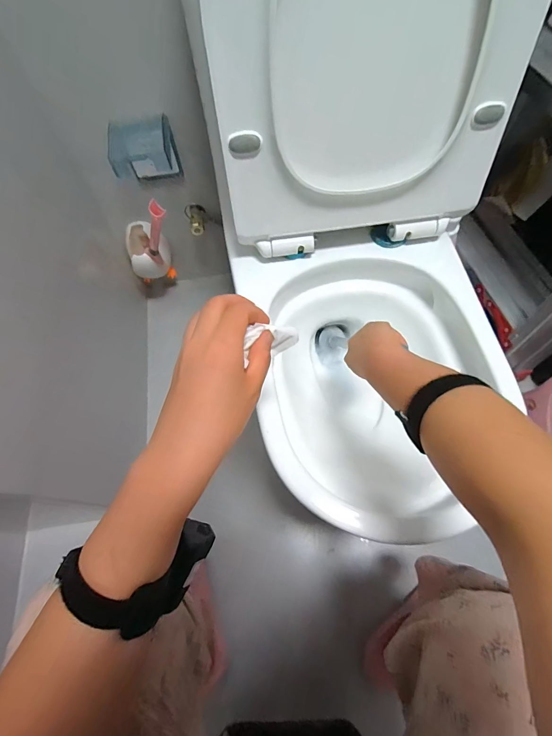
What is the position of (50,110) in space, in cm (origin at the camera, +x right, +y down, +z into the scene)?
(-41.5, -47.3, 64.8)

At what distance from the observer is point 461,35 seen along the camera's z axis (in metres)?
0.40

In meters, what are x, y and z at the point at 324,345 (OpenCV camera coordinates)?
(0.104, -0.048, 0.749)

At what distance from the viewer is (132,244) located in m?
0.86

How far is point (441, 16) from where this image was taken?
0.40 meters

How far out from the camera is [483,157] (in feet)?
1.56

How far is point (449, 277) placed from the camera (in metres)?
0.56

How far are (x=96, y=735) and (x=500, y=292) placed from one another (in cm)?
84.5

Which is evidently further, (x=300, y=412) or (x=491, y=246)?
(x=491, y=246)

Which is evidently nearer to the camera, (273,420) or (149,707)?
(149,707)

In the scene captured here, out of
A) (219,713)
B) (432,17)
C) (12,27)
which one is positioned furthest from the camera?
(219,713)

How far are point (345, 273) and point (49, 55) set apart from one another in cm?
61.8

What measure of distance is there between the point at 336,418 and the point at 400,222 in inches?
13.36

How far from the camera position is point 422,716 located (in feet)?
1.03

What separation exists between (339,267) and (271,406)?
0.910ft

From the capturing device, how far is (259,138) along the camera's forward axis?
1.403ft

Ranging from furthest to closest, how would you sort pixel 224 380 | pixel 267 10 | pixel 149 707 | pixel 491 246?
1. pixel 491 246
2. pixel 267 10
3. pixel 149 707
4. pixel 224 380

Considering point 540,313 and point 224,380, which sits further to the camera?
point 540,313

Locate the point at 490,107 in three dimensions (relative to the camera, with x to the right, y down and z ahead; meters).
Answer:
(0.264, -0.320, 0.434)

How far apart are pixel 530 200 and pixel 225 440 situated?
87.5 centimetres

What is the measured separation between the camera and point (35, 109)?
0.62m

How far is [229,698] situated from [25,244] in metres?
0.95

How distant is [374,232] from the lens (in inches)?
23.06
